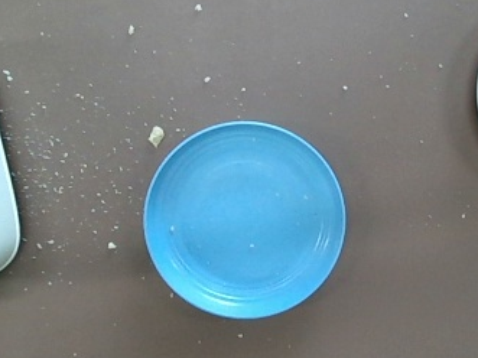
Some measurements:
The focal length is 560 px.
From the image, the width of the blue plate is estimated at 19.7 cm.
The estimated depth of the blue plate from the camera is 56.8 cm.
